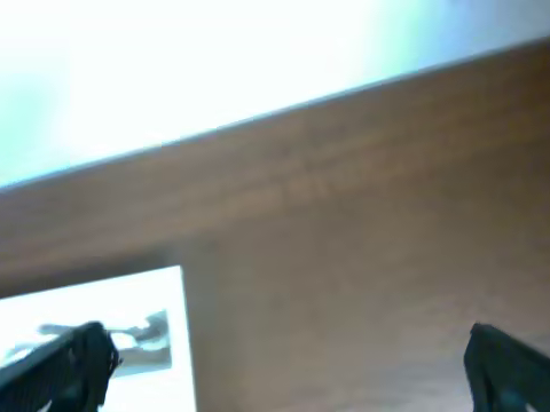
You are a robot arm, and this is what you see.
**Question:** Tell me if the spot at pixel <284, 302> is farther away than the spot at pixel <8, 36>.
a. No b. Yes
**Answer:** b

**Question:** What depth would a depth sensor at the camera report for the spot at pixel <518, 151>?
a. 519 millimetres b. 238 millimetres
**Answer:** a

**Question:** Estimate the camera's range to the spot at pixel <368, 275>.
a. 490 millimetres b. 1021 millimetres
**Answer:** a

**Question:** Between the spot at pixel <368, 275> and the spot at pixel <473, 321>, how far is it?
a. 54 millimetres b. 87 millimetres c. 138 millimetres d. 220 millimetres
**Answer:** c

**Question:** From where the camera stands, is the spot at pixel <115, 21> or the spot at pixel <159, 315> closer?
a. the spot at pixel <159, 315> b. the spot at pixel <115, 21>
**Answer:** b

**Question:** What is the depth value of the spot at pixel <473, 321>?
a. 712 millimetres b. 451 millimetres
**Answer:** b

